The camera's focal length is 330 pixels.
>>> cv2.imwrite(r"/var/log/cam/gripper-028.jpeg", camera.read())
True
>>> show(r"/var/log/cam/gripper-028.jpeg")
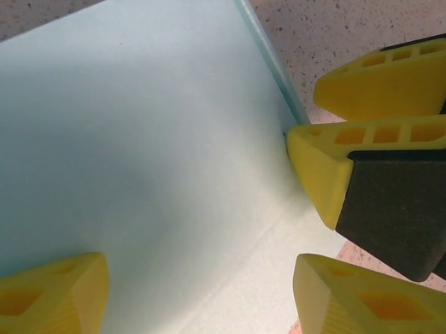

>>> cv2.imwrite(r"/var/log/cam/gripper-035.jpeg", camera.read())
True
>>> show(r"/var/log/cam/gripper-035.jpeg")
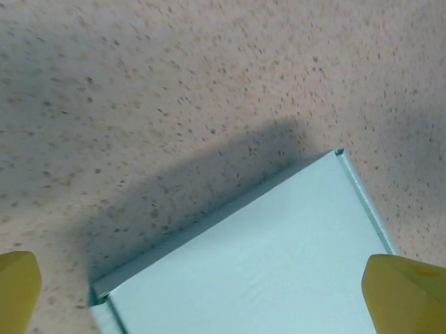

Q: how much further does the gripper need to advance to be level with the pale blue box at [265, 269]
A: 1.9 in.
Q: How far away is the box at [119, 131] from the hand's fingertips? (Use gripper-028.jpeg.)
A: 1.9 in.
